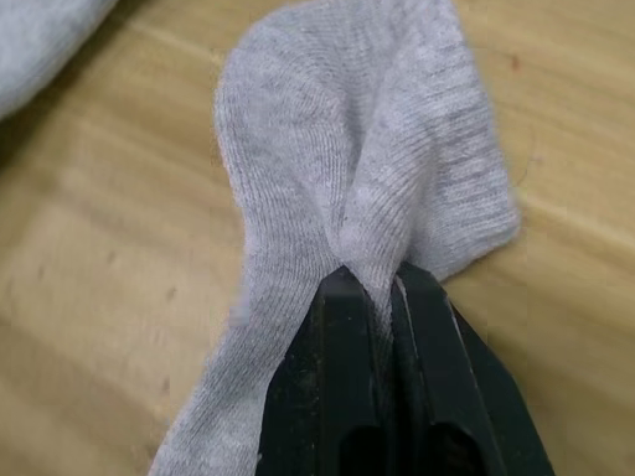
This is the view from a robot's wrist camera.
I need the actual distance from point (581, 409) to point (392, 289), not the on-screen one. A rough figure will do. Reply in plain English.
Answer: I get 4cm.
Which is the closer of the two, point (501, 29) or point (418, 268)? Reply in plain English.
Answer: Point (418, 268) is in front.
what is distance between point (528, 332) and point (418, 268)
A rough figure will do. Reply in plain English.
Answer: Best guess: 3cm.
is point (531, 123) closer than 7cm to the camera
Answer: No
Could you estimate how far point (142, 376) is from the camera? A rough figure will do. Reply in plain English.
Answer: 10cm.
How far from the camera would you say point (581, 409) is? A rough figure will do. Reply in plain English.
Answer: I'd estimate 9cm.
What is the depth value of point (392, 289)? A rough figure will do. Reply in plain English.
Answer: It's about 9cm away.
